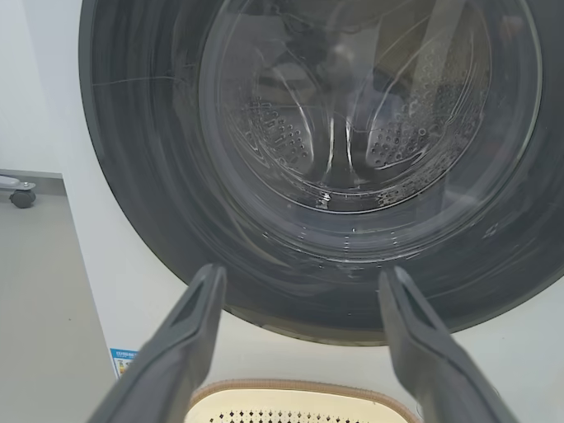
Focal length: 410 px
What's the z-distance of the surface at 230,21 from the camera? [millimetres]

327 millimetres

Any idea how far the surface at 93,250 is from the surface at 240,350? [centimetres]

20.8 centimetres

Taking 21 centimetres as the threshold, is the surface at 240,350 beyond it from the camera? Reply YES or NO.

YES

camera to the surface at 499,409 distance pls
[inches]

2.5 inches

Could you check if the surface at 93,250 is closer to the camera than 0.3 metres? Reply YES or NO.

NO

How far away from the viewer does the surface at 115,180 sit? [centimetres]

36.9 centimetres

